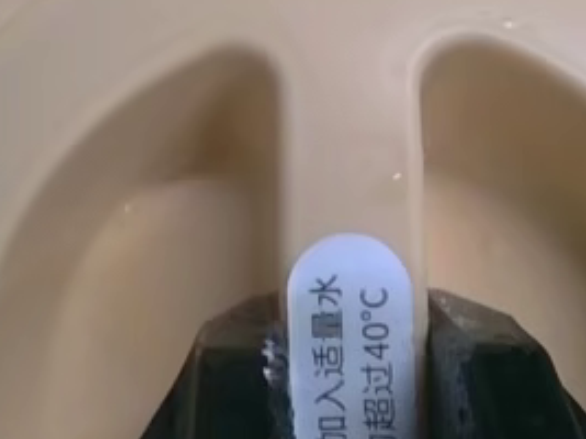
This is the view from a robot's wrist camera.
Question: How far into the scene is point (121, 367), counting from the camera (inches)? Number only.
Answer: 4.4

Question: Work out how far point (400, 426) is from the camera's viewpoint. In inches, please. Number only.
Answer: 3.5

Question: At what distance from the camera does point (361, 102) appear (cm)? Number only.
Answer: 10.3

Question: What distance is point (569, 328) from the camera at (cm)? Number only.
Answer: 11.7

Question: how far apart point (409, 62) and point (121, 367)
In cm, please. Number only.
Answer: 5.3

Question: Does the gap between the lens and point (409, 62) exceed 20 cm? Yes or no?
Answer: no

